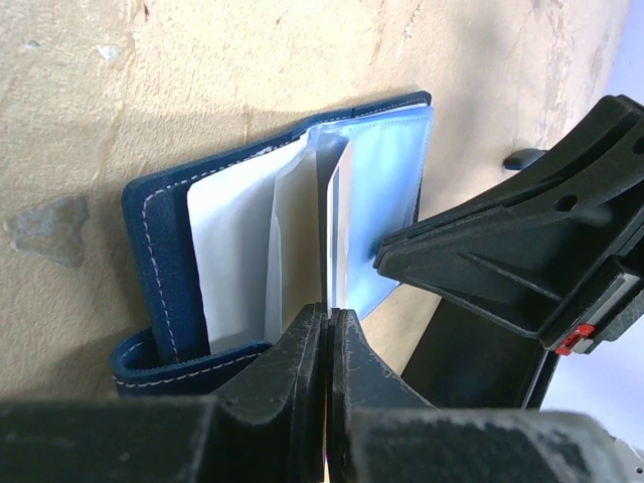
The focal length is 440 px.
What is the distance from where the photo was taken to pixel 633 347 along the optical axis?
67.7cm

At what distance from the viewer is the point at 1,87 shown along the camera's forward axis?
88mm

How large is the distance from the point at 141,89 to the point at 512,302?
0.565ft

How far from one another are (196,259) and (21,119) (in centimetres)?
5.2

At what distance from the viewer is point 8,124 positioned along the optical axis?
0.090 m

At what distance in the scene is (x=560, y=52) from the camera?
39.2 cm

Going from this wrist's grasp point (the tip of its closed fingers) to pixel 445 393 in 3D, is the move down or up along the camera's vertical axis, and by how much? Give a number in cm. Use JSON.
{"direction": "down", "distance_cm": 7.2}

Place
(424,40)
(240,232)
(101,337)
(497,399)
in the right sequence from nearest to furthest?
(101,337)
(240,232)
(424,40)
(497,399)

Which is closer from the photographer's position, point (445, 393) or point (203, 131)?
point (203, 131)

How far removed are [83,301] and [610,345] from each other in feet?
2.697

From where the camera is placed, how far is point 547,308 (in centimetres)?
18.8

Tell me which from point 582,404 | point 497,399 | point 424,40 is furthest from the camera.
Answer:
point 582,404

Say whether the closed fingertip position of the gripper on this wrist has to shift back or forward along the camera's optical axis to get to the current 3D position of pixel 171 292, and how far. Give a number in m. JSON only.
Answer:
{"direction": "back", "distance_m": 0.026}

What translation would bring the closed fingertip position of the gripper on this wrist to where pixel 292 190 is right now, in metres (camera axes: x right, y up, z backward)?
(-0.013, 0.042, -0.001)

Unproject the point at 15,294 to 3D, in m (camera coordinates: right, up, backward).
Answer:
(-0.067, -0.012, -0.099)

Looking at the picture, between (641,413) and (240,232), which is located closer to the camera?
(240,232)

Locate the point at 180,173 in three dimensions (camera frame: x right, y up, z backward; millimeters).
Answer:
(-37, 18, -116)

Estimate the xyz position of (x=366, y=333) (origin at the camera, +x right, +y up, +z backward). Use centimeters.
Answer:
(2.5, -5.0, -23.5)

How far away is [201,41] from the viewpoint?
117 millimetres

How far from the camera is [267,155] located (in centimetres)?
13.7

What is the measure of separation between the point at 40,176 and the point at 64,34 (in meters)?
0.030

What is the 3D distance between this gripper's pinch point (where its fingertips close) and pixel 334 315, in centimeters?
1.7

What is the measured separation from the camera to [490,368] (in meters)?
0.268

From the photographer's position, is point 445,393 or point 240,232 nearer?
point 240,232

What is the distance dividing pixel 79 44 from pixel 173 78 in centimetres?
2.2

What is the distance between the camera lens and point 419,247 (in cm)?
18.6

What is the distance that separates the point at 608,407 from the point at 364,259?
746 millimetres
